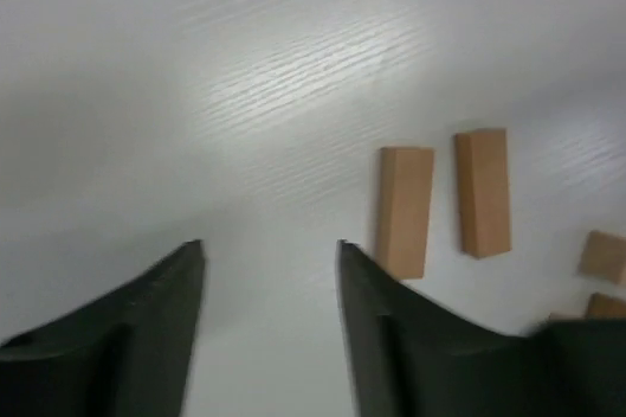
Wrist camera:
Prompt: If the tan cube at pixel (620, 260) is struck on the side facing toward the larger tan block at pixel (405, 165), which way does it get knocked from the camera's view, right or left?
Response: Right

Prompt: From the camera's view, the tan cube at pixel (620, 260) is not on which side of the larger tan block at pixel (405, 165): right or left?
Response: Left

